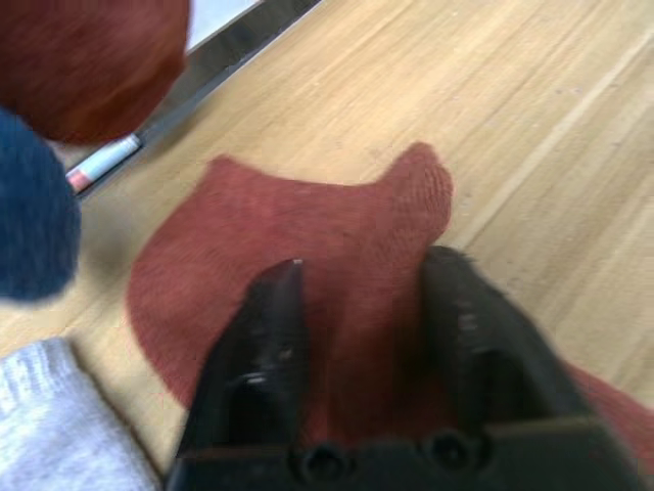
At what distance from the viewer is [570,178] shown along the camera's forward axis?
128 millimetres

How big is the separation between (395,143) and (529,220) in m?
0.054

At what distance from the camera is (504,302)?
76 millimetres

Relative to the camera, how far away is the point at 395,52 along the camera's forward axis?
17.2cm

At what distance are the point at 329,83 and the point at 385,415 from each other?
13.6 cm

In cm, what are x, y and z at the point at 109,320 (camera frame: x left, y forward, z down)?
(7.1, 13.1, 2.6)

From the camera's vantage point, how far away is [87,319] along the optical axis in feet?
0.436

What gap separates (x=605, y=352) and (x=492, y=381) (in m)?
0.052

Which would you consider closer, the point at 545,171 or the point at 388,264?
the point at 388,264

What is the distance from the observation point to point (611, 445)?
52 millimetres

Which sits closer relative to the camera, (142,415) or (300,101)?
(142,415)

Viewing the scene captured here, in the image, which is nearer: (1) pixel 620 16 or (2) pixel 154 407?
(2) pixel 154 407

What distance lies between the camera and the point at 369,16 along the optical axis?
0.186 metres

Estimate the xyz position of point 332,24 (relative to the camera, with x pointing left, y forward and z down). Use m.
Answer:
(-0.003, 0.189, -0.103)

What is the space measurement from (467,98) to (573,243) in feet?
0.223

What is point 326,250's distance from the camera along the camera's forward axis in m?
0.109

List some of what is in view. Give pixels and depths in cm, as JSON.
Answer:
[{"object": "rust red sock", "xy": [295, 247], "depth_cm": 11.6}]

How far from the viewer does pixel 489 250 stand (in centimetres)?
11.9
